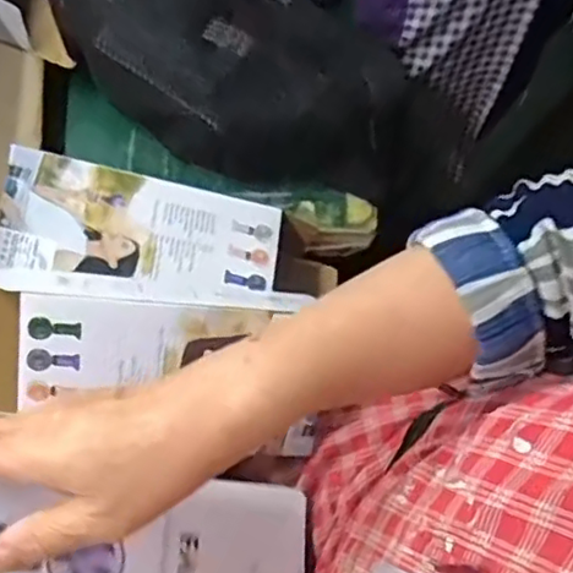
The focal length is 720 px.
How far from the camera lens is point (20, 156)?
47.7cm

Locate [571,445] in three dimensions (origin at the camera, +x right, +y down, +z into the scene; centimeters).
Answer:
(10.4, 6.0, 27.3)

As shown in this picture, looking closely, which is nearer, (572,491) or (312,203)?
(572,491)

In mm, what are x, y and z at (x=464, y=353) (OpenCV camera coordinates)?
(77, 31, 326)

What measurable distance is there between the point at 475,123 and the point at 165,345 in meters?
0.354

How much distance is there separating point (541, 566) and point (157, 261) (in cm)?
31.3

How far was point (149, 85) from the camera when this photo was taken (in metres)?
0.548

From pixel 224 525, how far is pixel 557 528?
0.216m

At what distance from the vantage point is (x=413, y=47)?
1.875ft

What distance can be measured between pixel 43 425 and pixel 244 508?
17.9 cm

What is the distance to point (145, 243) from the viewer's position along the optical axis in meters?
0.486

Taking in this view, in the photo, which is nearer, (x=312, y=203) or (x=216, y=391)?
(x=216, y=391)

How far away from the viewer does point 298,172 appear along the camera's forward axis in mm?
561

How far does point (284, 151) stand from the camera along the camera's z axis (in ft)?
1.790

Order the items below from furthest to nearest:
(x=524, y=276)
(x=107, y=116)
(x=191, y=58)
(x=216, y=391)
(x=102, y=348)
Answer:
(x=107, y=116) → (x=191, y=58) → (x=102, y=348) → (x=524, y=276) → (x=216, y=391)

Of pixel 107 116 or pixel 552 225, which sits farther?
pixel 107 116

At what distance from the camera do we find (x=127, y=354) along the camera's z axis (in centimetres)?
41.8

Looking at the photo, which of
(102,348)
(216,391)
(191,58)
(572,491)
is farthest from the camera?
(191,58)

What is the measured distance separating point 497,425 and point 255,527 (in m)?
0.183

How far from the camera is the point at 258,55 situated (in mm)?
543

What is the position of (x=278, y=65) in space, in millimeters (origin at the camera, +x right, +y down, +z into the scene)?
(-9, -151, 543)

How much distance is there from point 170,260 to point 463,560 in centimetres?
28.5

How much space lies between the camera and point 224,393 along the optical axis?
0.288 metres
